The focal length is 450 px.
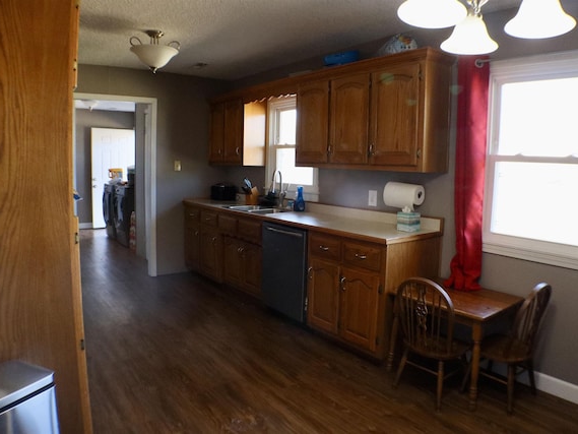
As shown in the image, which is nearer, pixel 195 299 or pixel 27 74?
pixel 27 74

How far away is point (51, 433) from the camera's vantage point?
1433mm

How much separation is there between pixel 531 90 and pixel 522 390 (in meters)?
1.80

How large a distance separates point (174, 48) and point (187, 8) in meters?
0.69

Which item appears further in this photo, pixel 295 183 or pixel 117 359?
pixel 295 183

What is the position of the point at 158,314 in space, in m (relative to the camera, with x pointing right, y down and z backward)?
(-1.13, 0.84, -3.88)

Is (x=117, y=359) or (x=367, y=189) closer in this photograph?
(x=117, y=359)

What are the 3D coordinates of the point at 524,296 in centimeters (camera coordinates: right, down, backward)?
(145, 49, -272)

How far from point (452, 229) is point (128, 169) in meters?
5.25

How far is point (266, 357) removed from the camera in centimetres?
307

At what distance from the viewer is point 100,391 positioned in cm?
259

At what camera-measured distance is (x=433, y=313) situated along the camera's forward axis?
240 centimetres

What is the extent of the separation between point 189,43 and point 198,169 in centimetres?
183

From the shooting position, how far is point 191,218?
5.08 metres

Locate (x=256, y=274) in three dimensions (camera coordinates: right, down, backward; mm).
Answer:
(-291, 519, -4009)

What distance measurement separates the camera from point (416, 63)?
2.85 metres

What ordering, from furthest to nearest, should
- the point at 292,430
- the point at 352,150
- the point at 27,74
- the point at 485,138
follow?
the point at 352,150 > the point at 485,138 > the point at 292,430 > the point at 27,74

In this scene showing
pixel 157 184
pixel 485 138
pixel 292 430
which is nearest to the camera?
pixel 292 430

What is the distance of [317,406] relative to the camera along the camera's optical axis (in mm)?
2478

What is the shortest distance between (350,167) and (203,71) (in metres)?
2.46

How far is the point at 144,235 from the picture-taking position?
6014 mm

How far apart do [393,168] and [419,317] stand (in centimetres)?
105

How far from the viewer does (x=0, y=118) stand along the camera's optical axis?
1.42 metres
